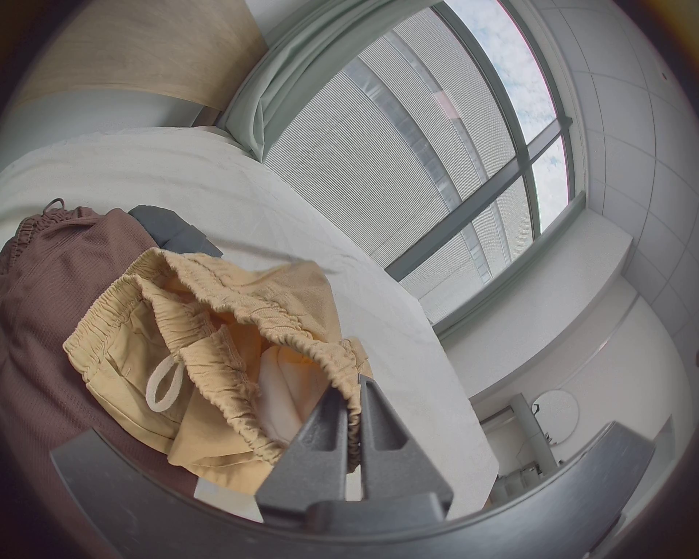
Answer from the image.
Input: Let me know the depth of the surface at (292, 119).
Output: 73.6 centimetres, roughly.
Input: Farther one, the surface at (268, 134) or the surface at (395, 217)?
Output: The surface at (395, 217) is further away.
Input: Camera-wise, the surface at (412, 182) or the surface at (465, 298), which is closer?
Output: The surface at (412, 182) is nearer.
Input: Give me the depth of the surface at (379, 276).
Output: Maybe 114.4 centimetres.
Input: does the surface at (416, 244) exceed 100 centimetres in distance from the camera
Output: Yep.
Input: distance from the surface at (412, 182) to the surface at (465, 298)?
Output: My estimate is 139.9 centimetres.
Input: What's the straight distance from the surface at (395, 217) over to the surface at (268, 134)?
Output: Estimated: 96.6 centimetres.
